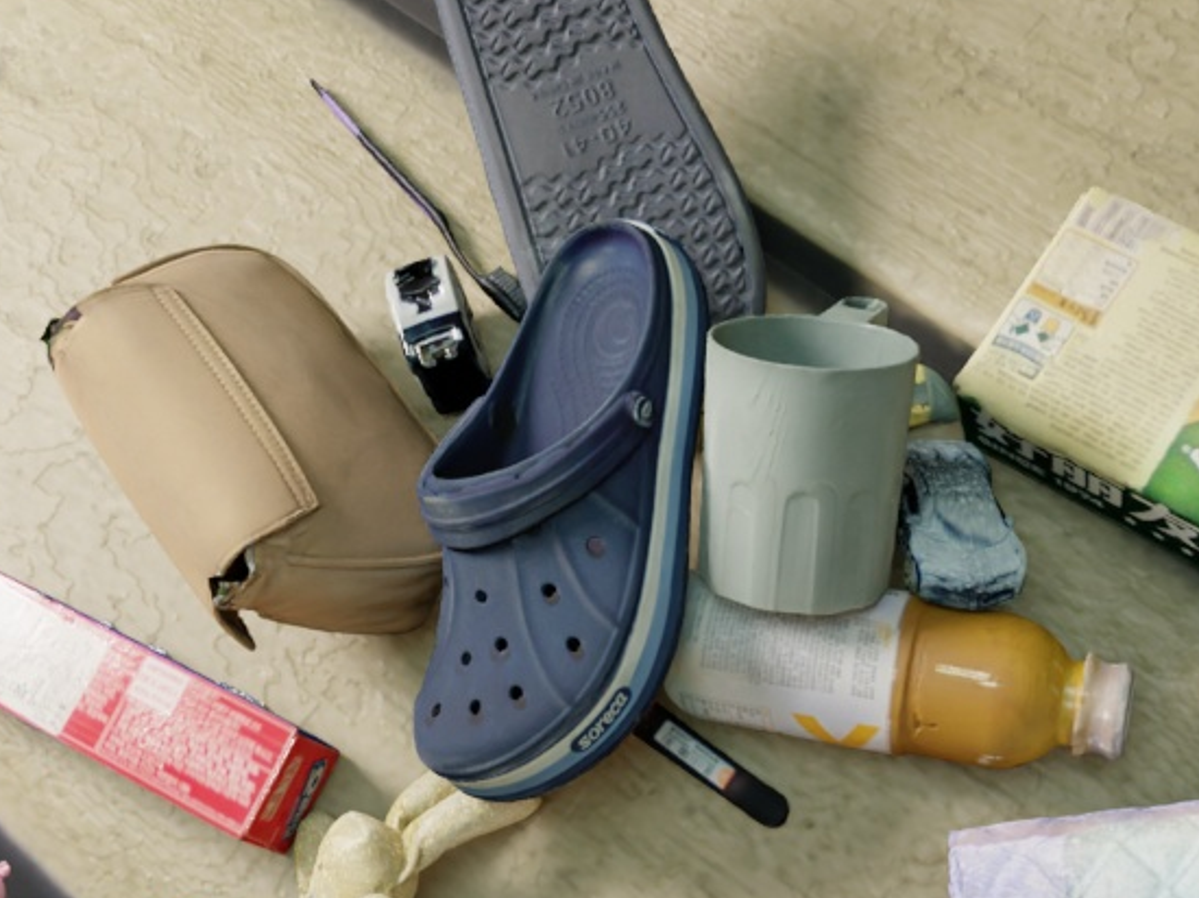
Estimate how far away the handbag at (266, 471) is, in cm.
90.0
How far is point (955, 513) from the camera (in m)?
0.824
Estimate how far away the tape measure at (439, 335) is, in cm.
93.6
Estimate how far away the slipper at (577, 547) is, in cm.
82.2
